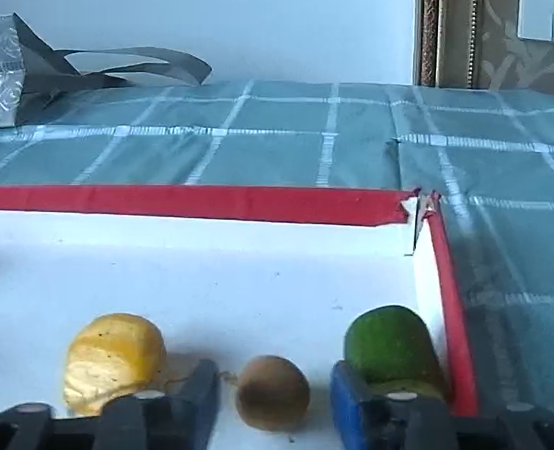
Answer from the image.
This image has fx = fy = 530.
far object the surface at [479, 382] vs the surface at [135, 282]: the surface at [135, 282]
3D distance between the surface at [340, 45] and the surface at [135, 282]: 53 cm
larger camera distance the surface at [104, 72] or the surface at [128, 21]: the surface at [128, 21]
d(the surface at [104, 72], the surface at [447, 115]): 38 cm
